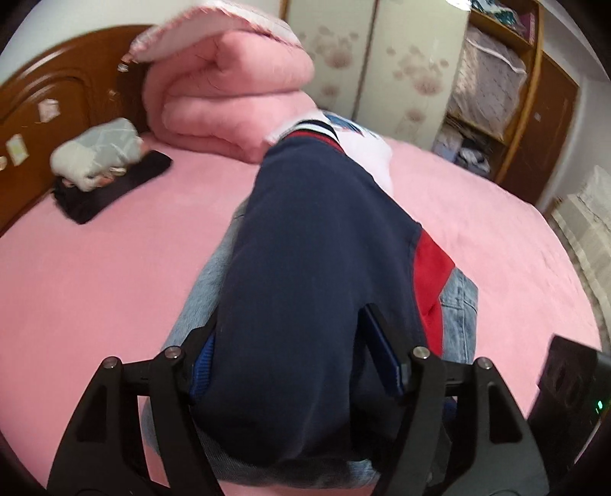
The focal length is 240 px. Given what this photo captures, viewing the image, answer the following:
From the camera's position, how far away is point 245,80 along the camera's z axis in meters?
0.586

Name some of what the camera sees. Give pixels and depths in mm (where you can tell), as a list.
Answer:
- rolled pink duvet (229, 88): 596 mm
- black cloth (113, 196): 467 mm
- brown headboard (49, 99)
- pink bed (95, 275)

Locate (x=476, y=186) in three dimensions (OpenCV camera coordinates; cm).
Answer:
(100.5, -32.6, 105.0)

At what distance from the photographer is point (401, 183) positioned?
80.3cm

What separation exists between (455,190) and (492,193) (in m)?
0.505

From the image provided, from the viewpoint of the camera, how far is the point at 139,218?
44.0 centimetres

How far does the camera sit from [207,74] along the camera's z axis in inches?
22.08

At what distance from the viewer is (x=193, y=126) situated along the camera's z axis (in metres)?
0.664

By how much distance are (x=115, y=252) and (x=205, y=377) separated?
1.470ft

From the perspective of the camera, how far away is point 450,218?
0.690 metres

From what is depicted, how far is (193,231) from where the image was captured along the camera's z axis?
1.460 feet

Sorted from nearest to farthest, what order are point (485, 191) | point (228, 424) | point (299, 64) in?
point (228, 424) < point (299, 64) < point (485, 191)

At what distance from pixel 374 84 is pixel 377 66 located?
0.177 meters

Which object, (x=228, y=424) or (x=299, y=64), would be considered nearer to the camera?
(x=228, y=424)

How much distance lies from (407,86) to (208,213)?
192.0 centimetres

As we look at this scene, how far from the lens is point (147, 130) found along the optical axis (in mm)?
835

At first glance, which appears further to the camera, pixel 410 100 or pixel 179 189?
pixel 410 100

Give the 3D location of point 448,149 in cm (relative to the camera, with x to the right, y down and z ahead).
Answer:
(149.8, -95.9, 191.2)
